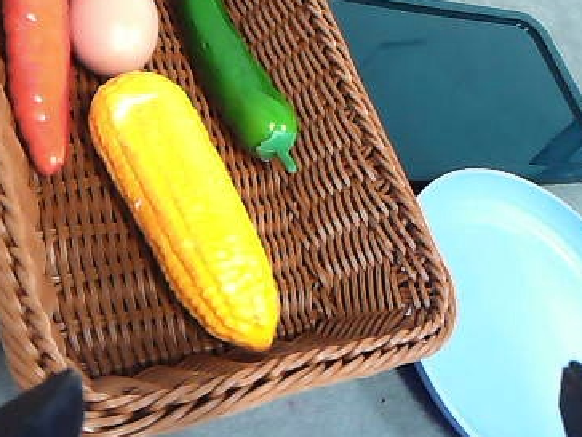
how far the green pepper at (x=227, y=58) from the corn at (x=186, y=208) around 114 mm
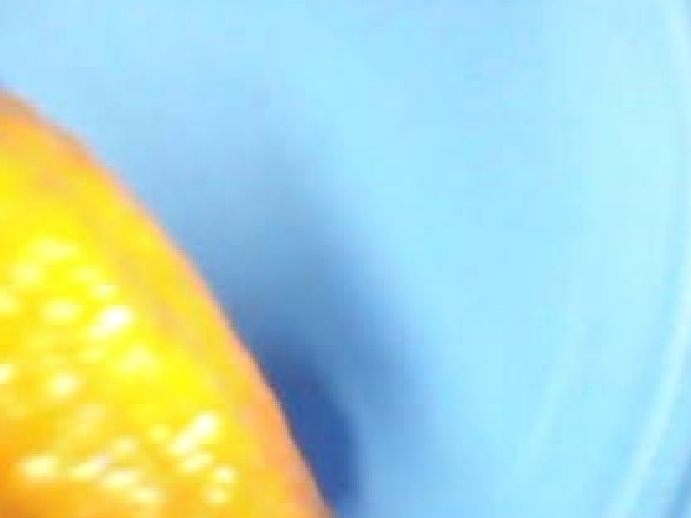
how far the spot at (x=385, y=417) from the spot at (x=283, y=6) around 62 mm
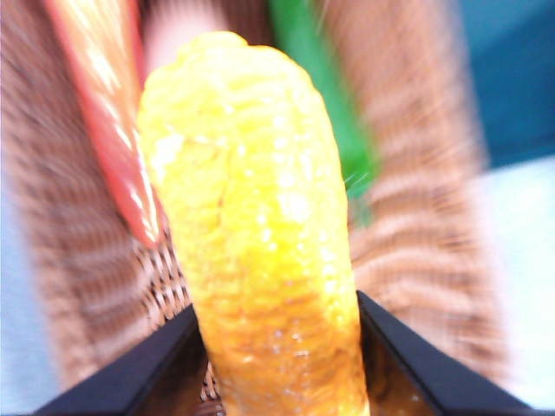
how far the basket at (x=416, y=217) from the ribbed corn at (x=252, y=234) around 147 mm
